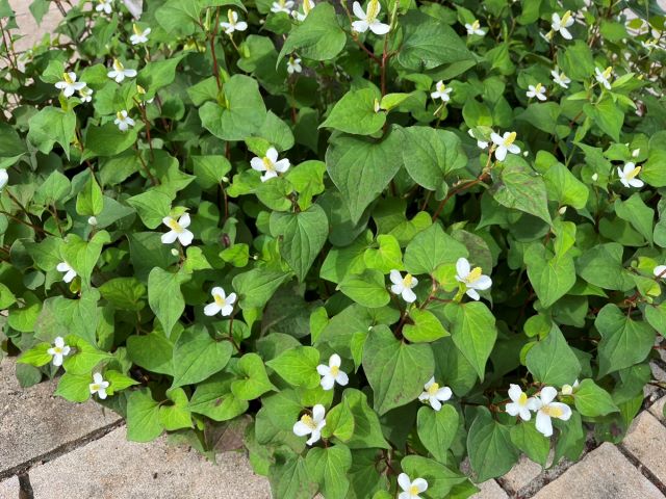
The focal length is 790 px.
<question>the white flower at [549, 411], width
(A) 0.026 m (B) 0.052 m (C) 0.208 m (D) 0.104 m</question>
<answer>(A) 0.026 m</answer>
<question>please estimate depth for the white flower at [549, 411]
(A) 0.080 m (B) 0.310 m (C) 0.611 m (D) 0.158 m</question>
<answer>(C) 0.611 m</answer>
